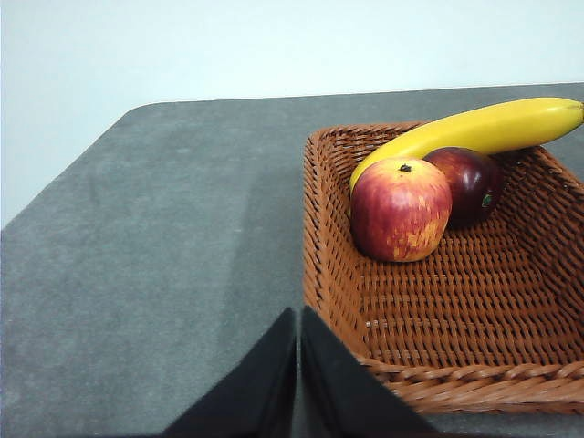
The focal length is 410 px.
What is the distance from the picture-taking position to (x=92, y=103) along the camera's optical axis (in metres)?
0.700

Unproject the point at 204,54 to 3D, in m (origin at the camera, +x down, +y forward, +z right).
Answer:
(-0.262, 0.658, -0.148)

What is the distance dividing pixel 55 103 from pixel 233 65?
310 mm

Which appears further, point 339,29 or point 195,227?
point 339,29

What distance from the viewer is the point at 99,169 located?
498 mm

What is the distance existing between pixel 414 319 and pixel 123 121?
0.573 metres

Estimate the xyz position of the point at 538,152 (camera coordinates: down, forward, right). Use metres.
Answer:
(-0.054, 0.335, 0.193)

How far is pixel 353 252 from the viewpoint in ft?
1.022

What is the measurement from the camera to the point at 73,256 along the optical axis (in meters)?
0.352

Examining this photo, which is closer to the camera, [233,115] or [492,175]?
[492,175]

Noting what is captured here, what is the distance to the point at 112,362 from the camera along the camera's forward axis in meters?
0.258

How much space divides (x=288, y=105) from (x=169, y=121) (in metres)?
0.190

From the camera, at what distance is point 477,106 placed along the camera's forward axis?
2.033ft

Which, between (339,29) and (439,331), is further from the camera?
(339,29)

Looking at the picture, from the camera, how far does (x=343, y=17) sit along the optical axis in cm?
62.8

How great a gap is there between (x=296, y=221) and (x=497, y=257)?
0.169m

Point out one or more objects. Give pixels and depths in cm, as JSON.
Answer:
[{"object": "basket", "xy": [456, 311], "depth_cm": 26.8}]

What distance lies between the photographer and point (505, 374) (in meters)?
0.179
